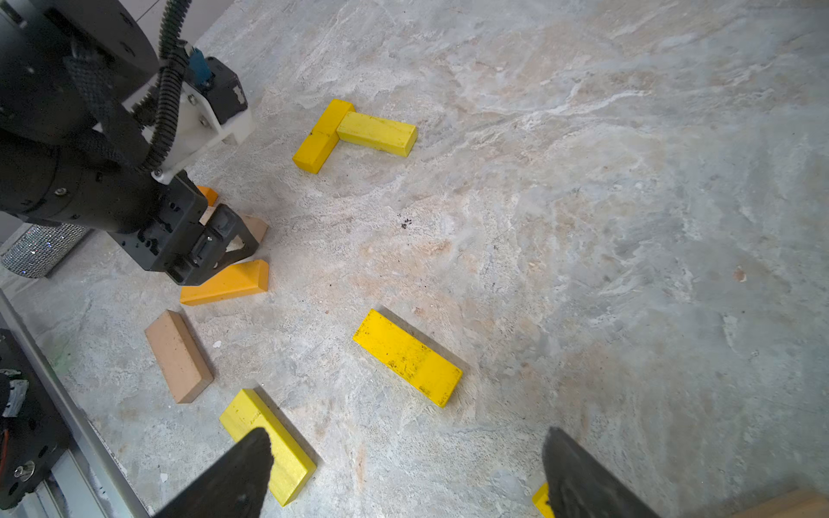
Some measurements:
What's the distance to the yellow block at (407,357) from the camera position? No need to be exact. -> That's 0.24 m.
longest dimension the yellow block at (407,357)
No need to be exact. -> Maybe 0.09 m.
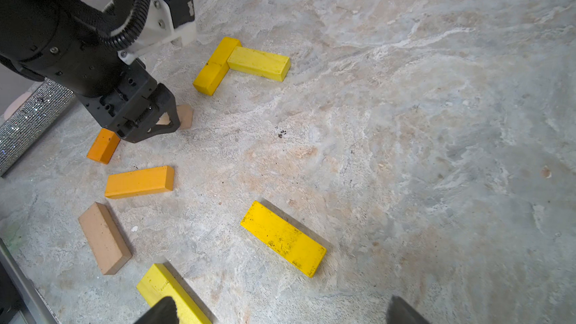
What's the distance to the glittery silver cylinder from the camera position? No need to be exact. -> That's 0.37 m.
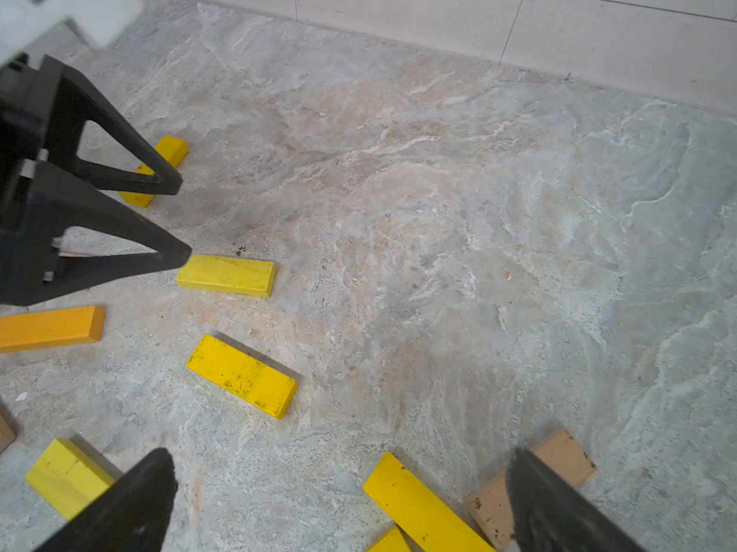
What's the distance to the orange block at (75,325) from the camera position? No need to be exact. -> That's 0.31 m.
